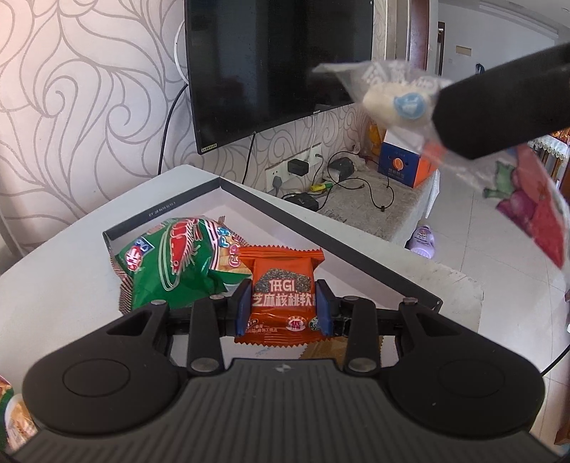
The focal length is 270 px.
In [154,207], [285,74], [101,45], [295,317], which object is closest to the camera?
[295,317]

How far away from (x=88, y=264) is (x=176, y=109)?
0.406 metres

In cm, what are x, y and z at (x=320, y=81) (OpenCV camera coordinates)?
(11.5, -46.9, 78.2)

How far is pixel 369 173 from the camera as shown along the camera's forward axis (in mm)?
1251

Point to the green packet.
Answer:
(171, 259)

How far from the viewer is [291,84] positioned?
0.683 m

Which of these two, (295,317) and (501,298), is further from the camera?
(501,298)

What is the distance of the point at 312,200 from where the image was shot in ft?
3.306

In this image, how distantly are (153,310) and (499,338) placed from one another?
5.242 feet

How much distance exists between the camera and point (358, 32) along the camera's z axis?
2.760 ft

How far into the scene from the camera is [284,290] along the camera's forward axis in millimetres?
138

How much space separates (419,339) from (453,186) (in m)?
2.723

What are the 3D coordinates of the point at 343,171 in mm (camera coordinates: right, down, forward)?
(265, -241, 1175)

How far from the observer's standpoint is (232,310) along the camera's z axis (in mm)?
102

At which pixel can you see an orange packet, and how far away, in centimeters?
[283,281], 14.2 centimeters

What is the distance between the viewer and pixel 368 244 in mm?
298

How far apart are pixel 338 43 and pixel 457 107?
3.182 feet

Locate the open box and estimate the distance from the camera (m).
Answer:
(342, 245), 0.238 m

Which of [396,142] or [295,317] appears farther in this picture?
[396,142]

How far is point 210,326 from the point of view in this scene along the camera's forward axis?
77mm

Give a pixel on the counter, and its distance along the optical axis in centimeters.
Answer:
(71,271), 25.6 centimeters
